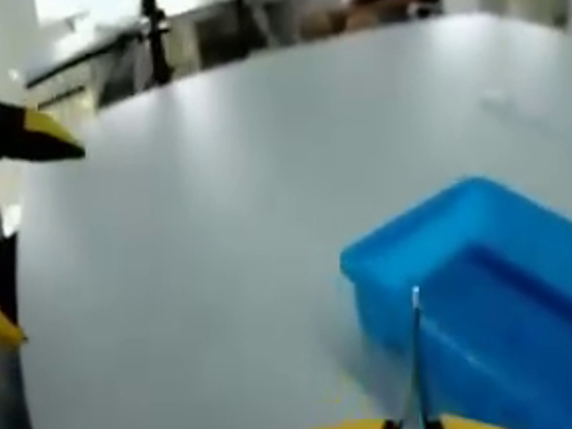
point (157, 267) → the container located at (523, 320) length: 269 mm
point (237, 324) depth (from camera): 267 mm
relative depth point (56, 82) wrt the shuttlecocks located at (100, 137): not in view
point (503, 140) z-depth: 402 mm
